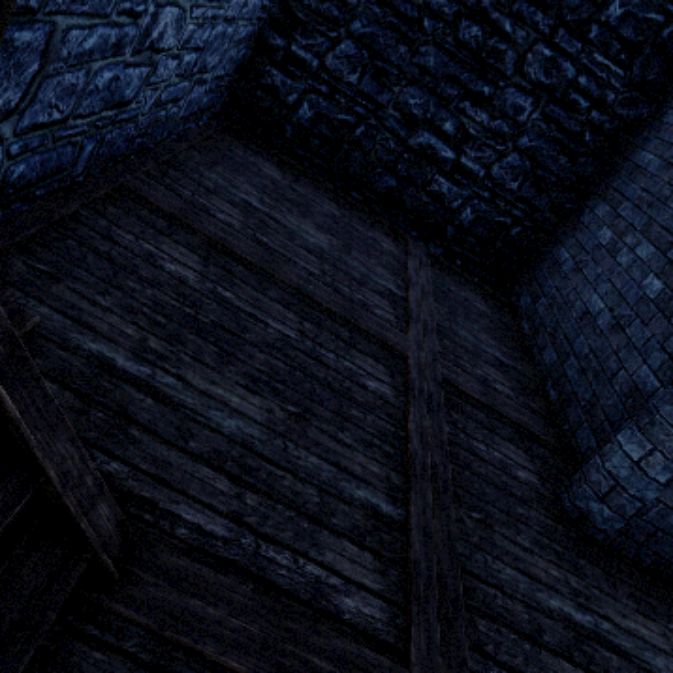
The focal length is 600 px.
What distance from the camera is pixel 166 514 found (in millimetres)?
2644

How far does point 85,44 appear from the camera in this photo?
3.29 meters

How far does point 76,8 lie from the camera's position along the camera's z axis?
9.75 feet

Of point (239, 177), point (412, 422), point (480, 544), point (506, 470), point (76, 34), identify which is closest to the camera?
point (76, 34)

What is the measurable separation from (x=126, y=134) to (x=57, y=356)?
2584mm

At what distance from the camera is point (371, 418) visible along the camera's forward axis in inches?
160

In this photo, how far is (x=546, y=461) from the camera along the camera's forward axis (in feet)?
16.6

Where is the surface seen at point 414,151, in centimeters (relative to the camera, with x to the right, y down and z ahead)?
(104, -248, 777)

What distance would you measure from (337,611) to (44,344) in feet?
6.08

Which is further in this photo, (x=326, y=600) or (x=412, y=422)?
(x=412, y=422)

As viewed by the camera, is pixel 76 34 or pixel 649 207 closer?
pixel 76 34

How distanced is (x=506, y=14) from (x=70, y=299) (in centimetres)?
639

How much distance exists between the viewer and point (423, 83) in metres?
7.40

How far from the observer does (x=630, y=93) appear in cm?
742

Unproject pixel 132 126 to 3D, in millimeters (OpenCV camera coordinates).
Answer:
(-1673, -1736, 4853)

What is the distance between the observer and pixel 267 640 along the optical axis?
243 cm

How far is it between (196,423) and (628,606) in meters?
3.11

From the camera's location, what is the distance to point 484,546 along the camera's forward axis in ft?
12.2

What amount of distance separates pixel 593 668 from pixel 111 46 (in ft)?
15.0

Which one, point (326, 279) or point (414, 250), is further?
point (414, 250)

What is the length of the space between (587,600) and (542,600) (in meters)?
0.46

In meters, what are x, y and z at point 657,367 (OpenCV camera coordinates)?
(2.69, 0.24, 5.01)

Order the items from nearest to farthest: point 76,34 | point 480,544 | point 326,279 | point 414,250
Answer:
1. point 76,34
2. point 480,544
3. point 326,279
4. point 414,250
